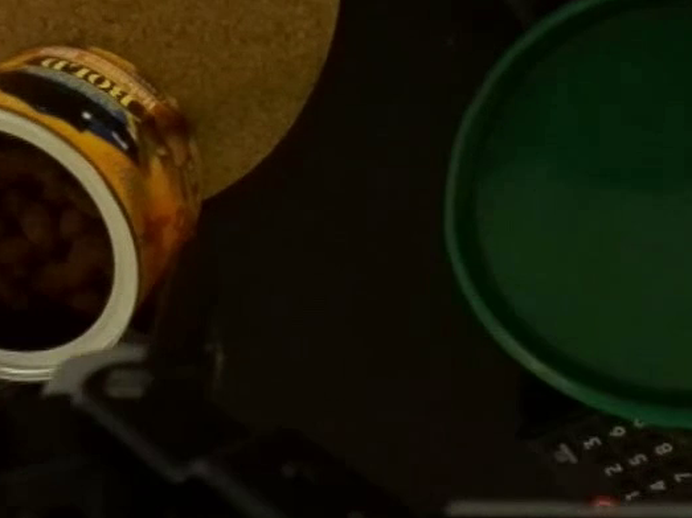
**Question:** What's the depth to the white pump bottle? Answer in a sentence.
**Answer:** No white pump bottle in view, so I can't say.

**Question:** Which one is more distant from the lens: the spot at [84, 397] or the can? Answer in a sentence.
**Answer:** Of the two, the spot at [84, 397] and the can, the farther is the can.

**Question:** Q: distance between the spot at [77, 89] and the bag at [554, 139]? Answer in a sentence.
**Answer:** I don't see the bag anywhere in the frame.

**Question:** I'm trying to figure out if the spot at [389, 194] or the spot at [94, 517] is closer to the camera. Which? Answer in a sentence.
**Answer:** From the camera's viewpoint, the closer of the spot at [389, 194] and the spot at [94, 517] is the spot at [94, 517].

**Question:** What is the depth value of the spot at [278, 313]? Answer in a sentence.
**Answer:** From the viewpoint of this photo, the spot at [278, 313] is 0.340 m away.

